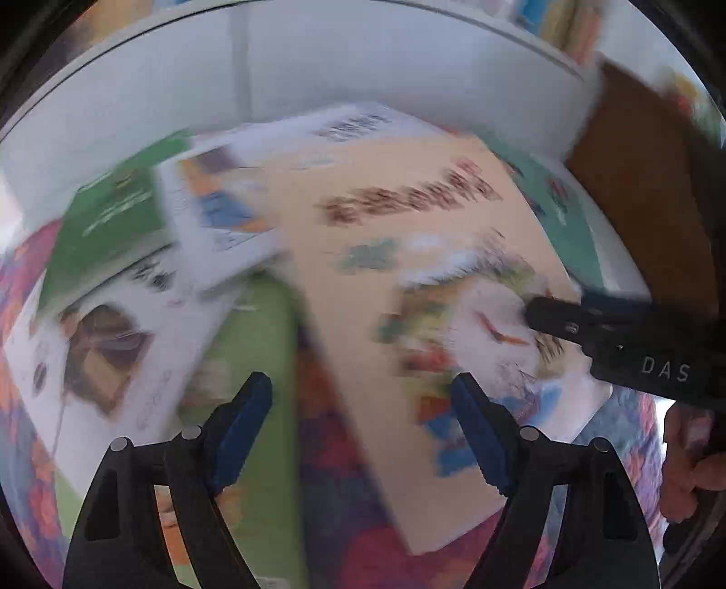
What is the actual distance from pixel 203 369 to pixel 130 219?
0.517 ft

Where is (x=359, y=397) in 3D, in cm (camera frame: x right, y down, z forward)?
(0.0, 4.3, 12.0)

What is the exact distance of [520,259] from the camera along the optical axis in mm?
159

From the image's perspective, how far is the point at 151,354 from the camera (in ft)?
0.403

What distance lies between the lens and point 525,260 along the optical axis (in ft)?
0.523

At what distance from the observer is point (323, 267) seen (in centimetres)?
13.8

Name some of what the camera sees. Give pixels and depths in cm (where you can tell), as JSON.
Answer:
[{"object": "dark green book", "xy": [109, 226]}, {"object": "light green book", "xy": [263, 362], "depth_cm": 13.3}]

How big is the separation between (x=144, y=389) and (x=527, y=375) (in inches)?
8.41

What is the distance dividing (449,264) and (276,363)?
107 mm

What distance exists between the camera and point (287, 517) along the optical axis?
9.8 centimetres

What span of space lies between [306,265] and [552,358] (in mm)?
155

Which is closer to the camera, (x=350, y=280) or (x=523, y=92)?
(x=350, y=280)

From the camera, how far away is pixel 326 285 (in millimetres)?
135

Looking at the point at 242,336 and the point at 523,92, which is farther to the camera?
the point at 523,92

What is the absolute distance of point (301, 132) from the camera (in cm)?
21.4

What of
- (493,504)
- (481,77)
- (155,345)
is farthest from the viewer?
(481,77)

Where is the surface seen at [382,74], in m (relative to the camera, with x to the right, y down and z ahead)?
(0.029, -0.280, 0.256)

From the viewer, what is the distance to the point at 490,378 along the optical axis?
130 mm
